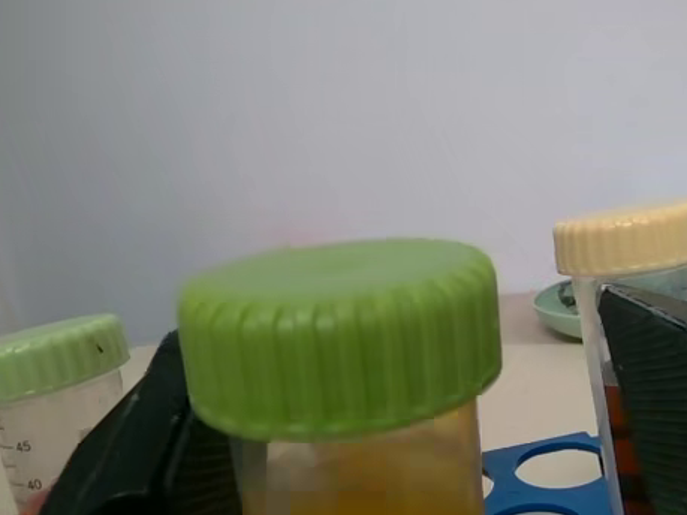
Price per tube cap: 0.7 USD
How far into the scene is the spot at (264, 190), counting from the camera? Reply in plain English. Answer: The picture puts the spot at (264, 190) at a depth of 84.2 cm.
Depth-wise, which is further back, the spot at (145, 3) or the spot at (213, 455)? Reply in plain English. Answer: Comparing how far the spot at (145, 3) and the spot at (213, 455) are from the camera, the farther is the spot at (145, 3).
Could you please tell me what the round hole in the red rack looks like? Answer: The rack is actually blue, and its hole is round with the pale surface showing through.
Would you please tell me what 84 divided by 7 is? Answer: 84 divided by 7 is 12.
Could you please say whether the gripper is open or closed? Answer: It looks open.
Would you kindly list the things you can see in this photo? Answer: There are three capped tubes, dark gripper fingers, a holed rack, a greenish dish, a pale tabletop and a plain wall.
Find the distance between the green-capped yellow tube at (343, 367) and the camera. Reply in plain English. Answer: Measured from the camera, the green-capped yellow tube at (343, 367) is 5.6 cm away.
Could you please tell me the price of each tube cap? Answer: Each tube cap costs 0.7 USD.
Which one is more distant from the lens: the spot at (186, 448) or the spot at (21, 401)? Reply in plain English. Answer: Depth comparison of the spot at (186, 448) and the spot at (21, 401): the farther is the spot at (21, 401).
